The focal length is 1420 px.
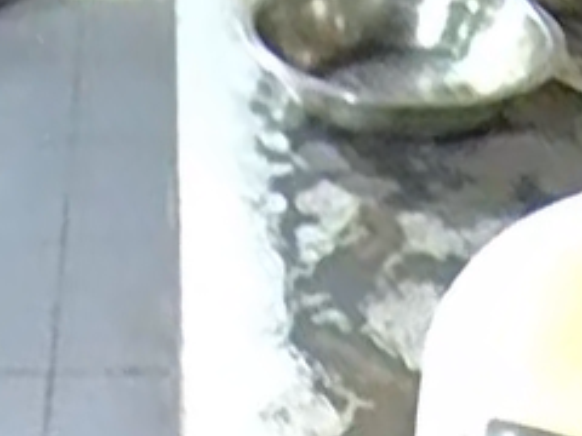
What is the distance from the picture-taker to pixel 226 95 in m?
0.928

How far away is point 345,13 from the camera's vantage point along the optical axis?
0.930m

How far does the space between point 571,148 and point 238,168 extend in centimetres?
20.8

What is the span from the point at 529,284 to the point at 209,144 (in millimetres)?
266

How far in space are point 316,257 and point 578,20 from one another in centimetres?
32.4

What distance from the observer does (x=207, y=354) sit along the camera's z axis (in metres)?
0.707

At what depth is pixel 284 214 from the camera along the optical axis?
2.652 ft

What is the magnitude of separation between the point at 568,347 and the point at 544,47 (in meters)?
0.265

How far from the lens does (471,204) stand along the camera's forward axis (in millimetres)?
839

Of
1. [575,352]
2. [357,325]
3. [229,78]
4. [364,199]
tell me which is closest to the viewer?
[575,352]

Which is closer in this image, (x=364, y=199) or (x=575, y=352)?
(x=575, y=352)

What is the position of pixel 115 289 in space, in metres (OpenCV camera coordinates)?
(-0.267, 0.109, 2.148)

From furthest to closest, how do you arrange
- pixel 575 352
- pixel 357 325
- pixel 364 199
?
pixel 364 199 → pixel 357 325 → pixel 575 352

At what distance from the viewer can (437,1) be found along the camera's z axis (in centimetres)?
92.9

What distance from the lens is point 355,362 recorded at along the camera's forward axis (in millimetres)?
717

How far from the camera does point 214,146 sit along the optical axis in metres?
0.884

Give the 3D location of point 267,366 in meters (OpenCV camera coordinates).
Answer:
(-0.012, 0.074, 0.709)

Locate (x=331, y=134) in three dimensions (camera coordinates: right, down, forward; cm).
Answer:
(2.5, -5.2, 89.2)

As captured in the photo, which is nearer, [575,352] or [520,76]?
[575,352]

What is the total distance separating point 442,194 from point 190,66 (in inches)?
8.99

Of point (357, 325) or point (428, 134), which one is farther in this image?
point (428, 134)

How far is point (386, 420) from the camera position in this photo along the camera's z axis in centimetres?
68.2

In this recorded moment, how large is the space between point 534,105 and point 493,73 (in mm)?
36
